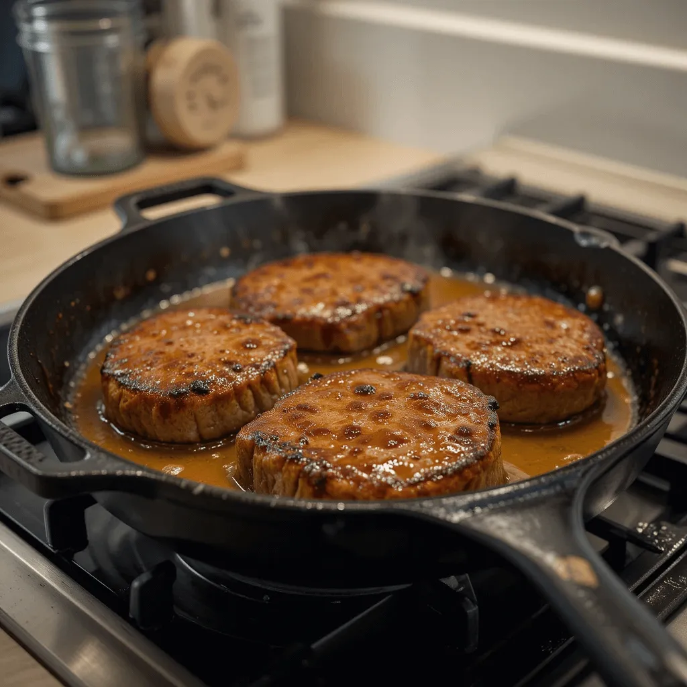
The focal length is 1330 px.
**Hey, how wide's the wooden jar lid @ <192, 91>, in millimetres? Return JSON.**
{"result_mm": 74}

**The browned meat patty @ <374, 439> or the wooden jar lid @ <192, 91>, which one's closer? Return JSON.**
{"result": "browned meat patty"}

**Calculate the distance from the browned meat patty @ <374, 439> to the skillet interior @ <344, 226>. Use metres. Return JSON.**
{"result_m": 0.236}

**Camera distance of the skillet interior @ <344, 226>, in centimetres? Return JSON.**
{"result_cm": 72.7}

